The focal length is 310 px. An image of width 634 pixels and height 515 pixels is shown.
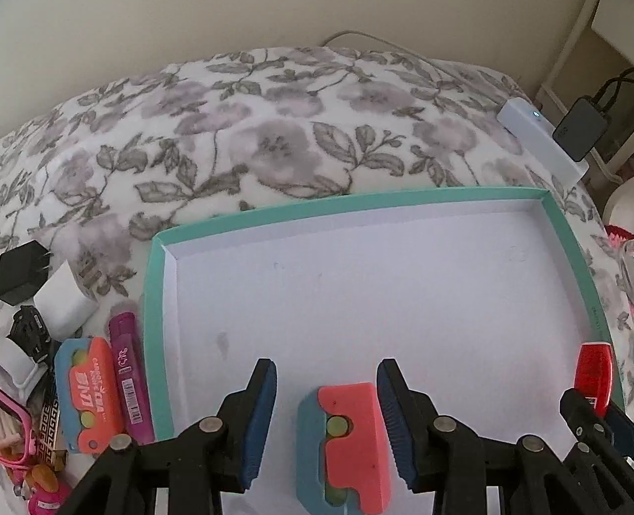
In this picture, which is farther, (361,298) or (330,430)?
(361,298)

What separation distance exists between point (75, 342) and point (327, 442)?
0.520 feet

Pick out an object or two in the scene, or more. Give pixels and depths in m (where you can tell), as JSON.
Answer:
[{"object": "pink toy", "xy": [2, 420]}, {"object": "purple stick", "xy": [129, 370], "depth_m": 0.148}, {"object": "teal-rimmed tray", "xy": [350, 201], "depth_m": 0.181}]

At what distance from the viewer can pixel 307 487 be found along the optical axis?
11.7 cm

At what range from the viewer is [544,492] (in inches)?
1.51

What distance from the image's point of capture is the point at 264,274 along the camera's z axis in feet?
0.606

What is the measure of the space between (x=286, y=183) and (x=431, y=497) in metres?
0.229

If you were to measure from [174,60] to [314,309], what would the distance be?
398mm

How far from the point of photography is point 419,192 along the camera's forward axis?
0.185 m

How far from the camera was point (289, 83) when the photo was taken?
0.931 feet

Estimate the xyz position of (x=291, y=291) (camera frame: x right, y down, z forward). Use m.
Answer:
(-0.015, 0.020, 0.181)

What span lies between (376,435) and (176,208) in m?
0.189

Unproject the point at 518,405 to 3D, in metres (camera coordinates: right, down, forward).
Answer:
(0.131, 0.092, 0.149)

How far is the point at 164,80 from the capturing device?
0.980 feet

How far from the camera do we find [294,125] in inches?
9.82

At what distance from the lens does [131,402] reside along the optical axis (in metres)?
0.139

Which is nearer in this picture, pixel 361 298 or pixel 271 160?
pixel 361 298

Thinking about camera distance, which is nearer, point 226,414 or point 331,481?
point 226,414
